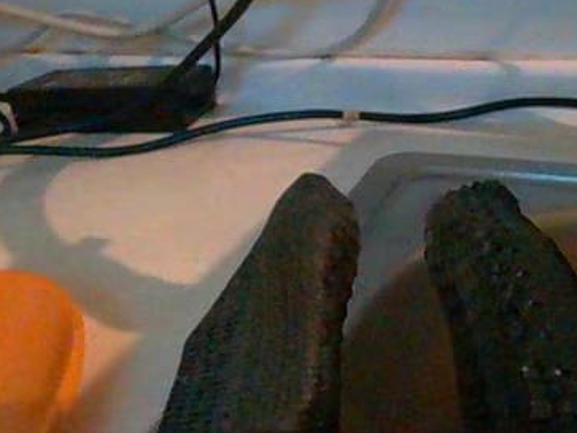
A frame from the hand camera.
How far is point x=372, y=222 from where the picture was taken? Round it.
I'd estimate 11 in.
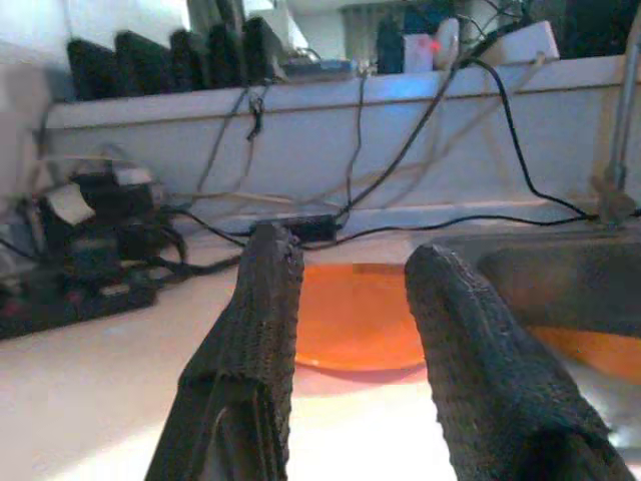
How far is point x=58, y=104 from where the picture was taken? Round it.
I'd estimate 25 in.
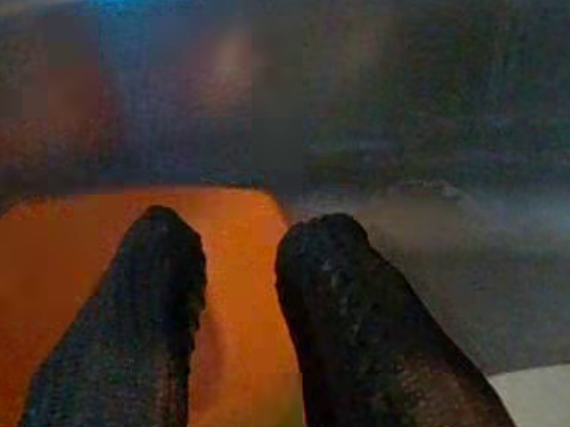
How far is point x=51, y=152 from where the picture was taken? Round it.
I'd estimate 14 in.
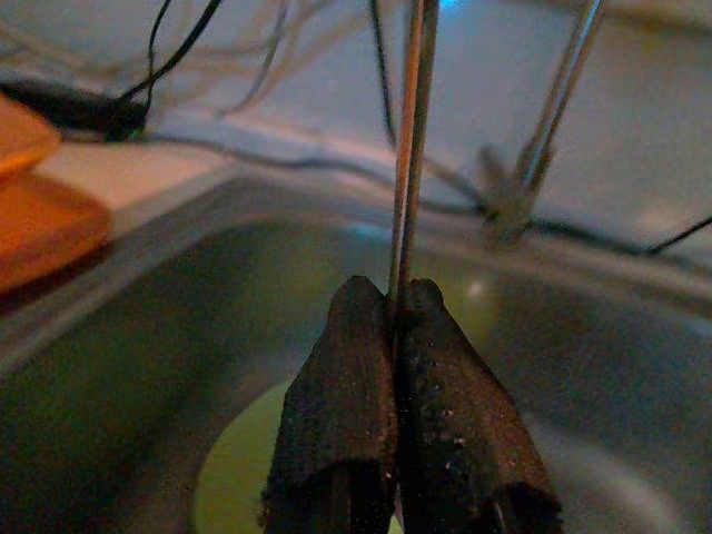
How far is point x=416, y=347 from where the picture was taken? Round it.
I'd estimate 3 in.
